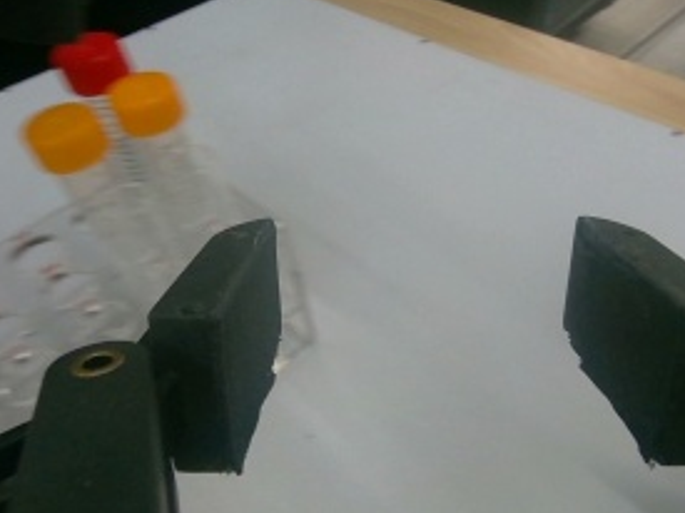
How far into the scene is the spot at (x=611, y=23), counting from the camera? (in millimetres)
~1825 millimetres
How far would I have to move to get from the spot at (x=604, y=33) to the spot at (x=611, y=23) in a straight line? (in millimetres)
~81 millimetres
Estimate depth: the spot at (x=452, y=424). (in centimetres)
~21.1 centimetres
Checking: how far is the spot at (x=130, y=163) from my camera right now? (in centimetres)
~17.1 centimetres
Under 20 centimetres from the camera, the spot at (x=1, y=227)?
No
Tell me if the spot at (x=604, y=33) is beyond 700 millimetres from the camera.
Yes
